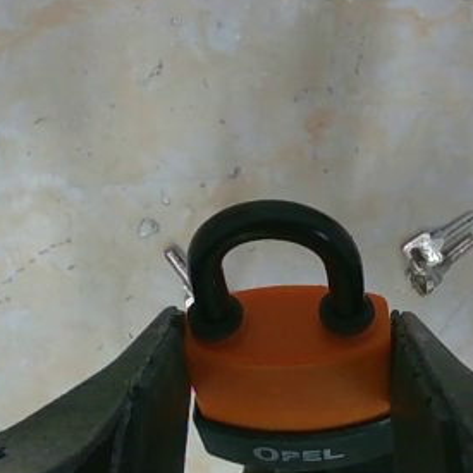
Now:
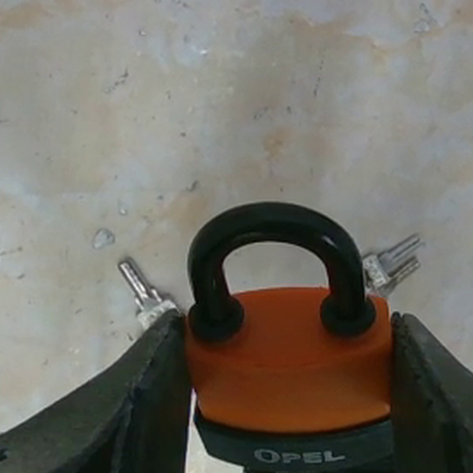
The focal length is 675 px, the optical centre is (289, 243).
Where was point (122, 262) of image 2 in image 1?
[168, 250]
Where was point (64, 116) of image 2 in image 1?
[102, 110]
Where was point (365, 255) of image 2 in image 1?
[416, 234]
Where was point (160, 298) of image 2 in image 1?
hidden
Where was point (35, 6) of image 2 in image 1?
[66, 3]
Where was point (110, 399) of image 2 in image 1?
on the gripper
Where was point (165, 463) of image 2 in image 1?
on the gripper
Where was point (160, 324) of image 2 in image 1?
on the gripper
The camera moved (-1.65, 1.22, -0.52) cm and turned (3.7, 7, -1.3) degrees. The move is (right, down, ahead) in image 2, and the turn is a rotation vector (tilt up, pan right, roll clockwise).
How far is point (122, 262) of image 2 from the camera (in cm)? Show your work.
Match in image 1: (168, 250)
Lens distortion: small
With the camera's turn undone = (168, 250) rotated by (-3.7, -7, 1.3) degrees = (79, 291)
Disparity in x = 79 - 122 = -43 px
Pixels from centre = 79 - 289 = -210 px
Depth = (focal length * move right - pixels from centre * move ahead) / disparity = (675 * (-1.65) - (-210) * (-0.52)) / (-43) = (-1113.75 - 109.2) / (-43) = -1222.95 / (-43) = 28.4 cm
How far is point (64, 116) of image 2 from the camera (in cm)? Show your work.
Match in image 1: (102, 110)
Lens distortion: small
With the camera's turn undone = (102, 110) rotated by (-3.7, -7, 1.3) degrees = (15, 145)
Disparity in x = 15 - 64 = -49 px
Pixels from centre = 15 - 289 = -274 px
Depth = (focal length * move right - pixels from centre * move ahead) / disparity = (675 * (-1.65) - (-274) * (-0.52)) / (-49) = (-1113.75 - 142.48) / (-49) = -1256.23 / (-49) = 25.6 cm
